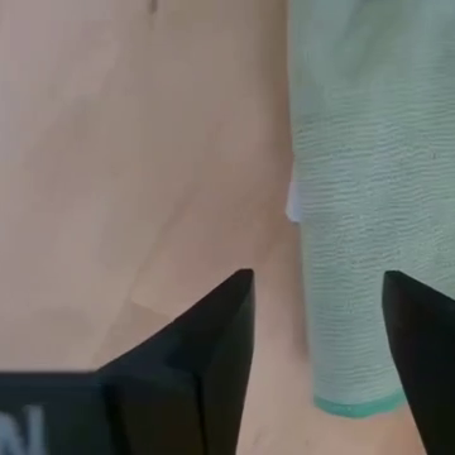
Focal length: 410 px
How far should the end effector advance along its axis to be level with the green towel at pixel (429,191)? 0.075m.
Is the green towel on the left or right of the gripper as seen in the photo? Right.
